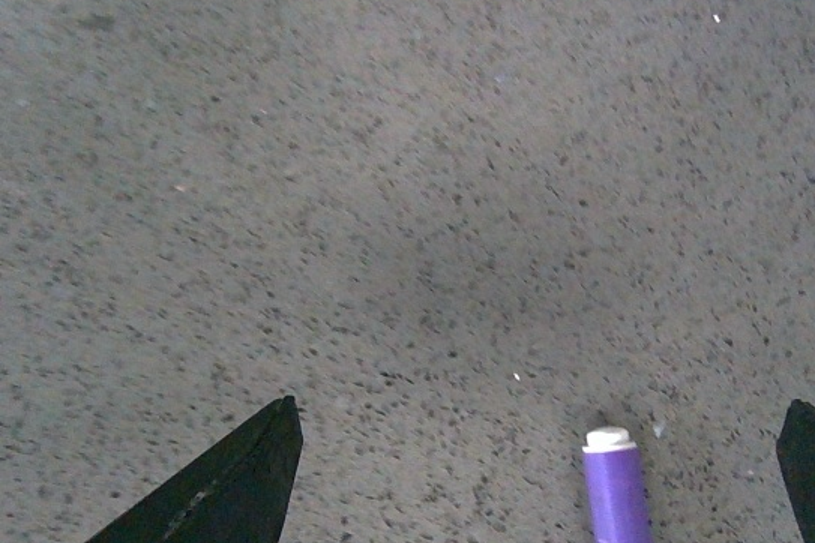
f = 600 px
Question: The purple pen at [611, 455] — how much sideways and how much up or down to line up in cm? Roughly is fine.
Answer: 3 cm right and 5 cm down.

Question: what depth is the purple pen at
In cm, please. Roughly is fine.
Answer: Its depth is about 16 cm.

